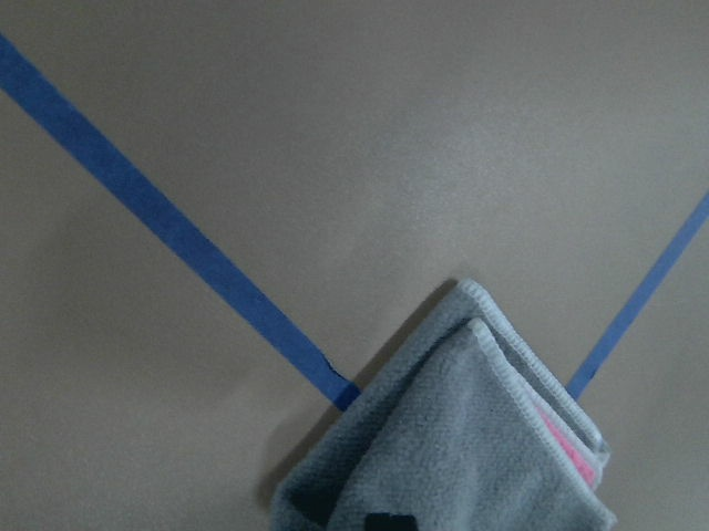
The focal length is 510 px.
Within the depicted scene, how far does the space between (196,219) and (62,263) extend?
3.9 cm

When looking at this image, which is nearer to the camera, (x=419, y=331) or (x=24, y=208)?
(x=24, y=208)

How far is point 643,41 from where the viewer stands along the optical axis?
0.740 ft

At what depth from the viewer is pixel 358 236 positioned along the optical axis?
0.594 ft

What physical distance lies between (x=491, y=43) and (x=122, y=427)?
0.608ft

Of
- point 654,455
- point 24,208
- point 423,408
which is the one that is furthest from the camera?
point 654,455

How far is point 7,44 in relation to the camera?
13.5 centimetres

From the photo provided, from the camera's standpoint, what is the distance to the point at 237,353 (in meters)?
0.17

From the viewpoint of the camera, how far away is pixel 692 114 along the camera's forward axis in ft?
0.80

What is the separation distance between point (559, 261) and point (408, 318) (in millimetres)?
76

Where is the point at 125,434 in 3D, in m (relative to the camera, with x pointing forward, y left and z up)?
(0.157, 0.070, -0.051)

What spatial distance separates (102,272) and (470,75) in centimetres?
14.4

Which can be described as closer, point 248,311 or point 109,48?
point 109,48

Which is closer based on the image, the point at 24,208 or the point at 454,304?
the point at 24,208

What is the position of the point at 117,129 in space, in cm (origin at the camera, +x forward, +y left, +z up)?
(14.8, 6.8, 4.0)

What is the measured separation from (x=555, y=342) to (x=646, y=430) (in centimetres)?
8.0

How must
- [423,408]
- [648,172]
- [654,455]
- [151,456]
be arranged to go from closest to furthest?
[151,456], [423,408], [648,172], [654,455]

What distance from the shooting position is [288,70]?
0.542 ft

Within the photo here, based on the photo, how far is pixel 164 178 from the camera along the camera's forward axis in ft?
0.51

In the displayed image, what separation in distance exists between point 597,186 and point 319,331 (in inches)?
5.45

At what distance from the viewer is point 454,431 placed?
18.4 cm

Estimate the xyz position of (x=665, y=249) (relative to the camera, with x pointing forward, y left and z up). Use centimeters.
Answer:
(24.5, -14.8, 0.9)

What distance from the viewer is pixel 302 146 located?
170 millimetres
